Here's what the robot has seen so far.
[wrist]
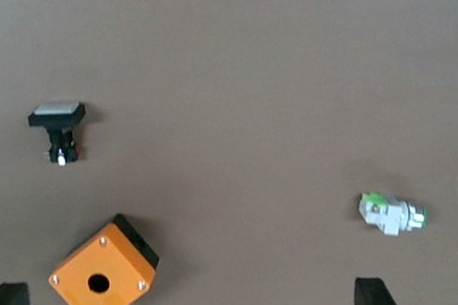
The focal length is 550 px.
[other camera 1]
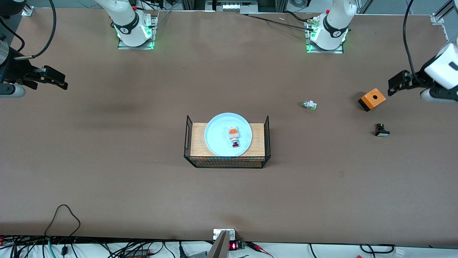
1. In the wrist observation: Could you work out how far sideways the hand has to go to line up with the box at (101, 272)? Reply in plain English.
Probably 11.5cm to the left.
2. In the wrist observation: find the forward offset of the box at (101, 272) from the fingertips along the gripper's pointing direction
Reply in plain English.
Looks like 35.3cm.
